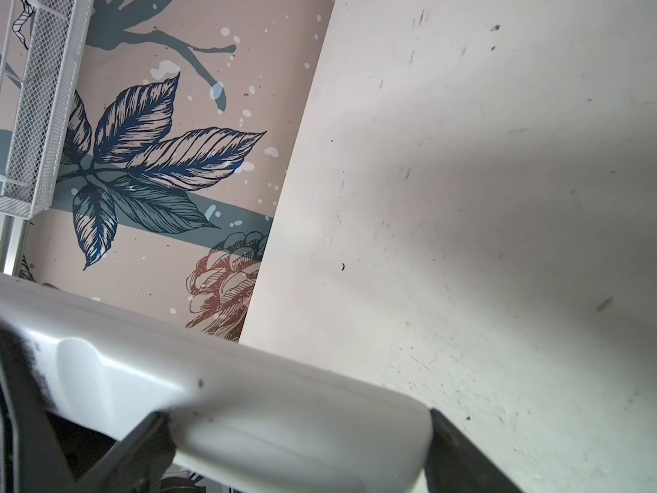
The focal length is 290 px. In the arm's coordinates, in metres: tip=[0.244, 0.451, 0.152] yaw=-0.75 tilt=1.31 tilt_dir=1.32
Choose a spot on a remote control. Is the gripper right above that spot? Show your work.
Remote control: pixel (240, 406)
Spot straight below the gripper: (291, 423)
Gap right in the picture ~ 0.008 m, ignoring height (the point only appears left of the landing spot because of the viewpoint)
Gap up in the picture ~ 0.003 m
Picture right, in the arm's axes = (cos(yaw), sin(yaw)) = (cos(-0.75), sin(-0.75)) = (0.732, -0.682)
Picture up, in the arm's axes = (-sin(yaw), cos(yaw)) = (0.682, 0.732)
Move = gap right * picture right + gap up * picture up = 0.008 * (0.732, -0.682) + 0.003 * (0.682, 0.732) = (0.008, -0.003) m
New position = tip + move = (0.244, 0.451) + (0.008, -0.003) = (0.252, 0.448) m
Distance to move = sqrt(0.008**2 + (-0.003)**2) = 0.009 m
Lined up (within 0.02 m)? 0.009 < 0.02, so yes
